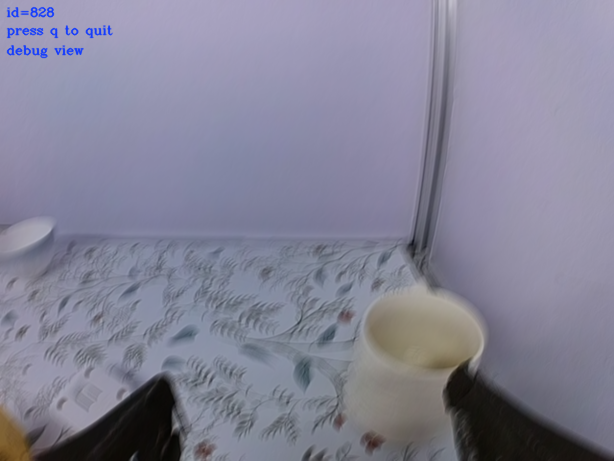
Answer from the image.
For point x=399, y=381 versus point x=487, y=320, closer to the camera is point x=399, y=381.
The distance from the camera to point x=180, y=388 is 0.248 m.
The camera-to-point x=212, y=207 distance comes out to 0.490 m.
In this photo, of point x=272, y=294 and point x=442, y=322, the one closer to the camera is point x=442, y=322.
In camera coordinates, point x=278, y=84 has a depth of 0.416 m.
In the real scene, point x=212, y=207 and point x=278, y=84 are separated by 0.210 m, point to point.
